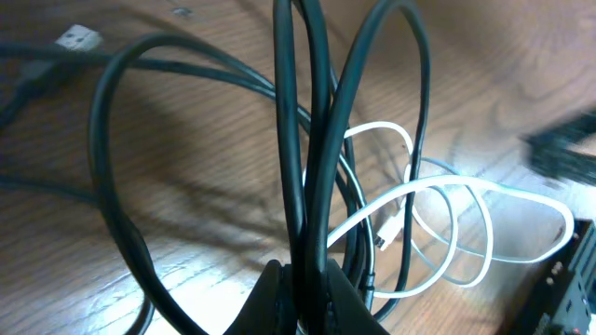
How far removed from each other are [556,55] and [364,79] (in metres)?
0.360

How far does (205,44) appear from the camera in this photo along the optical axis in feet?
0.507

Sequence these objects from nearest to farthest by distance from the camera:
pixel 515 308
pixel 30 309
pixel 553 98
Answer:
pixel 30 309 → pixel 515 308 → pixel 553 98

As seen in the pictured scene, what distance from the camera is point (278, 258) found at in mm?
172

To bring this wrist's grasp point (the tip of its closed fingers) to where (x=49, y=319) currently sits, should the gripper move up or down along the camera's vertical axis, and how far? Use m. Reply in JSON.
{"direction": "down", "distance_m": 0.026}

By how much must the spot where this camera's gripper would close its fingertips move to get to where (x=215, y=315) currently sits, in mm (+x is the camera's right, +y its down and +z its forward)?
(-42, 41, 56)

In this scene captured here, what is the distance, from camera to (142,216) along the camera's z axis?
0.447 feet

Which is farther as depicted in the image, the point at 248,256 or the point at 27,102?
the point at 248,256

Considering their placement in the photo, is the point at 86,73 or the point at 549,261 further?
the point at 549,261

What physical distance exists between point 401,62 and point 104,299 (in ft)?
0.780

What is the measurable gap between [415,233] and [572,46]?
0.424 meters

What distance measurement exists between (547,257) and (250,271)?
379mm

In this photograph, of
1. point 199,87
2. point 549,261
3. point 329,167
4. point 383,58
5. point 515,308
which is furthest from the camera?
point 549,261

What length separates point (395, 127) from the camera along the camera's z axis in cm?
22.0

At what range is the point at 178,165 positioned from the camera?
145 millimetres

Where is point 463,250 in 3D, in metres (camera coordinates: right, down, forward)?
(0.145, 0.074, 0.267)

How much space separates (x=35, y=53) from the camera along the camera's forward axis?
4.68 inches

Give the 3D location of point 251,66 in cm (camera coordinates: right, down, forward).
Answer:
(-2.7, -5.6, 16.8)

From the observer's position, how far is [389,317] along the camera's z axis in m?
0.216

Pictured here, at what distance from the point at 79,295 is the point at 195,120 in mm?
90

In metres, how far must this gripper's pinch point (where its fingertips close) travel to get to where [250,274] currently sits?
0.076

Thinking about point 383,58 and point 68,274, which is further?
point 383,58

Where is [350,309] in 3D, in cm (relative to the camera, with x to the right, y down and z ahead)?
(1.1, 3.0, 6.3)

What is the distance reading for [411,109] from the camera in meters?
0.237

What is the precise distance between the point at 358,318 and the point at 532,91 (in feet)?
1.359

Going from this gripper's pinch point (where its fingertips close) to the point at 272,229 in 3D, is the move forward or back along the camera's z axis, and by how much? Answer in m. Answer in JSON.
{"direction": "forward", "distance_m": 0.075}

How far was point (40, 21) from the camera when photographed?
0.120 m
